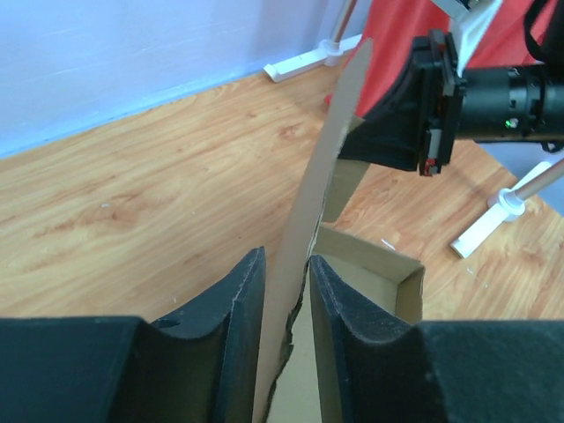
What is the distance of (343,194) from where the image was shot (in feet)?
1.258

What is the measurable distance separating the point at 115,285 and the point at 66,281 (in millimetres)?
53

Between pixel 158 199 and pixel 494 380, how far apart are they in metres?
0.492

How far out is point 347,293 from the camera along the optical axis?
9.7 centimetres

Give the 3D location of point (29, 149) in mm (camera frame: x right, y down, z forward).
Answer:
(-355, -90, 468)

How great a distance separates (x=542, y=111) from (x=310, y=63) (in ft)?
1.768

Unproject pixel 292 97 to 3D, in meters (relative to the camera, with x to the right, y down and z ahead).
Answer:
(0.009, -0.227, 0.666)

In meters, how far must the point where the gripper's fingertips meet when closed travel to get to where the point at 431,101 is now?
0.186

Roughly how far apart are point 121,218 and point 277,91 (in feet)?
1.250

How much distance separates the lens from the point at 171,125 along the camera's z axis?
554 mm

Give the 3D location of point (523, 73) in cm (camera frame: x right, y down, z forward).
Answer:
(17.2, -10.2, 24.7)

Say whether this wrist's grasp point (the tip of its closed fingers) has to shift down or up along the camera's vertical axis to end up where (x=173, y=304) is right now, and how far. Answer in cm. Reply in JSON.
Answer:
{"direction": "down", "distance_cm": 8.9}

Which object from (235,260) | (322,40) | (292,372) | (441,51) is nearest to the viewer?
(441,51)

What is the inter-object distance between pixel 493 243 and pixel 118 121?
656 mm

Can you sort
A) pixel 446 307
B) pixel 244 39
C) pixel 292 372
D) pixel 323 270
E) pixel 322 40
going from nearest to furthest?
pixel 323 270, pixel 292 372, pixel 446 307, pixel 244 39, pixel 322 40

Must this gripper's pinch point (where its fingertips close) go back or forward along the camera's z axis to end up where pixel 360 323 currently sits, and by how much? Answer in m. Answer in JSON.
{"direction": "back", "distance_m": 0.075}

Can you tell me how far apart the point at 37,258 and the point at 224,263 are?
0.218 m

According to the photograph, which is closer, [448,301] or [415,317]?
[415,317]

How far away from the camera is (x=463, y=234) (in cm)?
56.0

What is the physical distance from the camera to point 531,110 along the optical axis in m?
0.246

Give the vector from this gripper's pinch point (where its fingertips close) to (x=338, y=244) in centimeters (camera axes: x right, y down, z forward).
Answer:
(7.1, 2.2, 32.3)

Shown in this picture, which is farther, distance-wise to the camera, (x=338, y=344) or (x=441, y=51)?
(x=441, y=51)

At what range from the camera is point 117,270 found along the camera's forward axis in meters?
0.415

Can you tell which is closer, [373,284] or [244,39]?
[373,284]

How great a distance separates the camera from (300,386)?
39.1 centimetres

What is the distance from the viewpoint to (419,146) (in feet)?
0.954

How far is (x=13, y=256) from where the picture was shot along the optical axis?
1.289 ft
